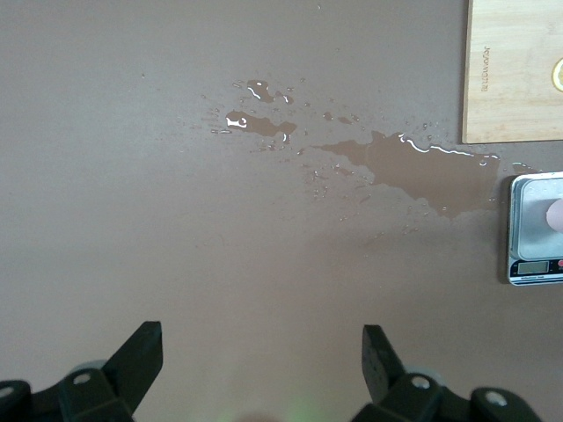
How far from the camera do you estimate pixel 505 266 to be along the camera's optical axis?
63.4 centimetres

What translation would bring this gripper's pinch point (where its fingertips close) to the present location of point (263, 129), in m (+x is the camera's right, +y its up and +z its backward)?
(-0.026, 0.210, -0.428)

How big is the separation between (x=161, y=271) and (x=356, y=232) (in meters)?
0.37

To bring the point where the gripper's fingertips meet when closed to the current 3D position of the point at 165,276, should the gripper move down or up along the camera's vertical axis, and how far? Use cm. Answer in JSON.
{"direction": "down", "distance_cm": 5.4}

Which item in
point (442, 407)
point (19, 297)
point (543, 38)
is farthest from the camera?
point (19, 297)

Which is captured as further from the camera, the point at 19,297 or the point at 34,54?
the point at 19,297

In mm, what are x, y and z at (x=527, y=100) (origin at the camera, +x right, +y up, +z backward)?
(408, 192, -567)

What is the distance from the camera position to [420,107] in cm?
58.3

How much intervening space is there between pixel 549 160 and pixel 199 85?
24.70 inches

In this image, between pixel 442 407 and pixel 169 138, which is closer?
pixel 442 407

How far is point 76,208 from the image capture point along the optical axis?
61.9 centimetres

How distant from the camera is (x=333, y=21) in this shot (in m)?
0.56

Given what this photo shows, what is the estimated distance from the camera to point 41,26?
562 millimetres

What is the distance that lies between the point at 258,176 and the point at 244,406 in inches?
18.53

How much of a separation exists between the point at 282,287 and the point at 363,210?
208 millimetres

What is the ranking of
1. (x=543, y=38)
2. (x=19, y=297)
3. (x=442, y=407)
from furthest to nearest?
(x=19, y=297) > (x=543, y=38) > (x=442, y=407)

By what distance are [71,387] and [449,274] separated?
0.66 m

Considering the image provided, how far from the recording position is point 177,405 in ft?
2.27

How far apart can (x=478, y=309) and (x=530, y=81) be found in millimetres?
417

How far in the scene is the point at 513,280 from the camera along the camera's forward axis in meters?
0.62

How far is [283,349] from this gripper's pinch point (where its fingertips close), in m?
0.54

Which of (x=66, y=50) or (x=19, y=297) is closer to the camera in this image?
(x=66, y=50)

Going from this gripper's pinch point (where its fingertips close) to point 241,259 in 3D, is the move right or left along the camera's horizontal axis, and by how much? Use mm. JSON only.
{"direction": "left", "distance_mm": 69}

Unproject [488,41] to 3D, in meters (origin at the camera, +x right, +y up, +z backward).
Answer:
(0.335, 0.284, -0.553)

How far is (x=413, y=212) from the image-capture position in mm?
618

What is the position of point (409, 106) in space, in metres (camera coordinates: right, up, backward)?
(0.215, 0.186, -0.583)

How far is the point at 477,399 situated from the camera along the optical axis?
0.315 ft
